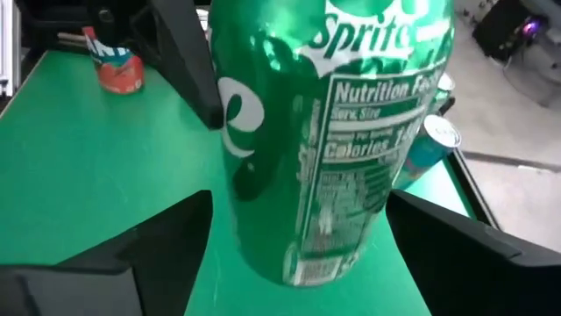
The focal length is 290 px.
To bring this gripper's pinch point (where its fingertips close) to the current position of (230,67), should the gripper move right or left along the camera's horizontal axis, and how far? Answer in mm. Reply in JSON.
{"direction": "left", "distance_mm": 22}

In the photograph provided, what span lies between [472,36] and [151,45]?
3828 millimetres

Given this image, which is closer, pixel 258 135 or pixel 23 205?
pixel 258 135

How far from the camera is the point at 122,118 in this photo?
0.42 meters

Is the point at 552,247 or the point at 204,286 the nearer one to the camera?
the point at 204,286

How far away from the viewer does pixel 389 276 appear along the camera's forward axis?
14.83 inches

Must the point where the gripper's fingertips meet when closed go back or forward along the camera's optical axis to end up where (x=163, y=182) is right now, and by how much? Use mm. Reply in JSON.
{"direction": "forward", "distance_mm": 268}

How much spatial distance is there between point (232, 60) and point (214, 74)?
15 mm

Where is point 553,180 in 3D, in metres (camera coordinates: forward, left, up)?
(1.935, -1.883, -0.168)

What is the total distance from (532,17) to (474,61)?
1.757 ft

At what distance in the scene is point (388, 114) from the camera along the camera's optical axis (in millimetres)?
67

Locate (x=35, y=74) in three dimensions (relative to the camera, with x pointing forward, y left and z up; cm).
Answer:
(43.1, 37.1, 12.5)

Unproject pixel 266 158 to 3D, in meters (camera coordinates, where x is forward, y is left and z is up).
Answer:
(0.076, 0.003, -0.001)

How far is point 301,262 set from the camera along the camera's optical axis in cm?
10.0

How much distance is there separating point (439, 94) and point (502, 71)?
3038 mm

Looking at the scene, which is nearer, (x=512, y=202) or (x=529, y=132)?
(x=512, y=202)

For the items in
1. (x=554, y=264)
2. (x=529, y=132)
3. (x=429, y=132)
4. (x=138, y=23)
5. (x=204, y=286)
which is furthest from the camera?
(x=529, y=132)

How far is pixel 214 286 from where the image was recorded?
319 mm

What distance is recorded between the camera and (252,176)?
0.08m

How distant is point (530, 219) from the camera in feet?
5.50

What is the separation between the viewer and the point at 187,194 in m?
0.38

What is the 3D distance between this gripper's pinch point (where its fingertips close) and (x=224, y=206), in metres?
0.29

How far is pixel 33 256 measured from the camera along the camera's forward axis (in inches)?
11.59

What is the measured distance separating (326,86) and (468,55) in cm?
339.2

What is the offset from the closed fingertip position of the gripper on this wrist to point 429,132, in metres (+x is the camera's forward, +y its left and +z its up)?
(0.249, -0.180, 0.047)

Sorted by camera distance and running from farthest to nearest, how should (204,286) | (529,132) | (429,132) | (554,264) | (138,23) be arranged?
(529,132) > (429,132) > (204,286) > (138,23) > (554,264)

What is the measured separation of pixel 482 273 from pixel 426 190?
1.521ft
